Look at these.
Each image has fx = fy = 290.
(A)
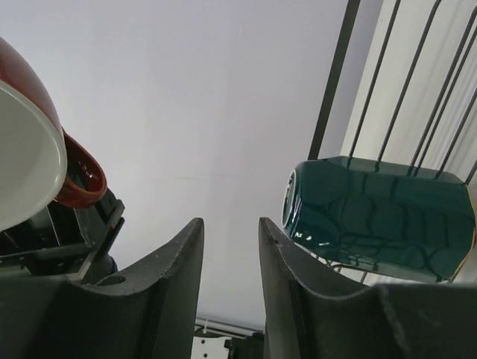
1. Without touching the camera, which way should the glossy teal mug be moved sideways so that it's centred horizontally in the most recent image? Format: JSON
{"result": "left"}
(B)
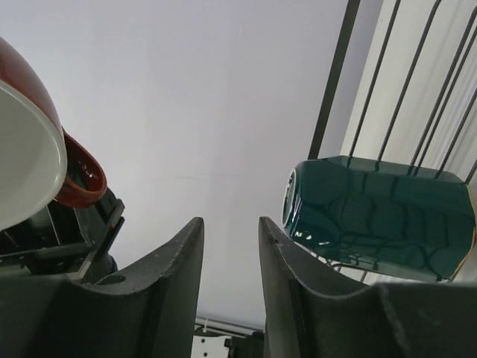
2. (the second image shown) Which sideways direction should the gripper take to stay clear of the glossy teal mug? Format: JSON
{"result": "left"}
